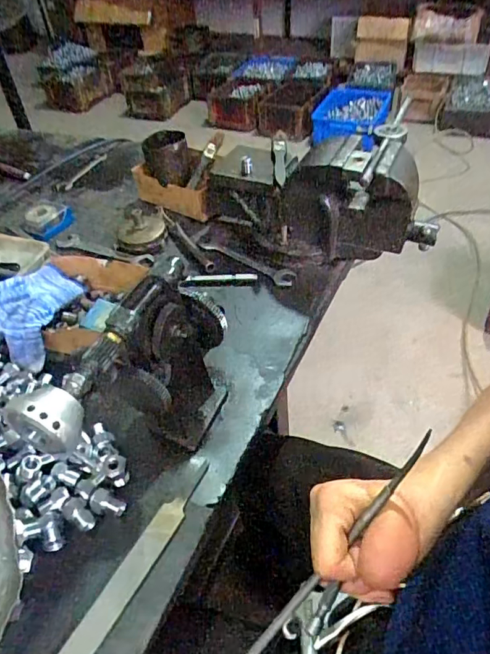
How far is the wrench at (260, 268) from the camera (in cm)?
70.6
